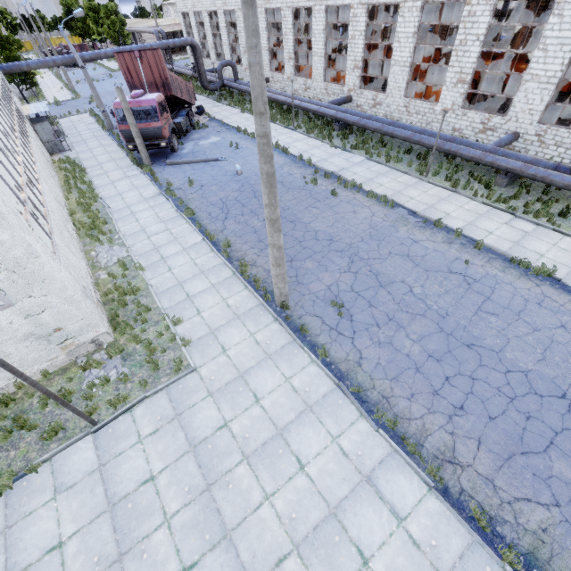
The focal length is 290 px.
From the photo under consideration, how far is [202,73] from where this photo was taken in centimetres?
3011

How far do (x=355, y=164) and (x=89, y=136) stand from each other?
23942mm

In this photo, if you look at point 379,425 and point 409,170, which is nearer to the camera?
point 379,425

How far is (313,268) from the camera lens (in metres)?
11.6

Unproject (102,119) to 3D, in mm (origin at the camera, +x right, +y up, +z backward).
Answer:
(-17981, 16231, -28000)

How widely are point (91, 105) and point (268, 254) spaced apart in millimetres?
36967

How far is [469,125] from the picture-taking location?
18.7m

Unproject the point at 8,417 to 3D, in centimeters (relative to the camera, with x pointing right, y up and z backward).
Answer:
(-787, -374, -811)

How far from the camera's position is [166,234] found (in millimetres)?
14016

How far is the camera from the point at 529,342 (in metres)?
8.66

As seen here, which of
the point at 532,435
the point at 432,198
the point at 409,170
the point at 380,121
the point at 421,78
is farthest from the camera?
the point at 421,78

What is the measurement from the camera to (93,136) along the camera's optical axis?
2572 centimetres

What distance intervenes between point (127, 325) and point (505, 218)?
16.6 m

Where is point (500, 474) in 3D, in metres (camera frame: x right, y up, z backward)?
(4.86, -4.25, -6.43)

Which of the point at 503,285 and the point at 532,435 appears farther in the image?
the point at 503,285

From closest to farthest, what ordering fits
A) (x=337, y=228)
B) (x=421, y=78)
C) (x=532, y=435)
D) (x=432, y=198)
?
(x=532, y=435) < (x=337, y=228) < (x=432, y=198) < (x=421, y=78)

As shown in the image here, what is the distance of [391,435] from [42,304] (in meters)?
9.82

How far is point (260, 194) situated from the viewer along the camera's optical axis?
1612 cm

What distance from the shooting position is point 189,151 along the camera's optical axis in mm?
21562

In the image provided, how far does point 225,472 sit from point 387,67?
41213mm

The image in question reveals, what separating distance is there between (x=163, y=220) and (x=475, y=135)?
20220 mm

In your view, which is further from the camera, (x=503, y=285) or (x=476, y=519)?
(x=503, y=285)

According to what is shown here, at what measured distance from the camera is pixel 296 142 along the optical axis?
70.1 ft
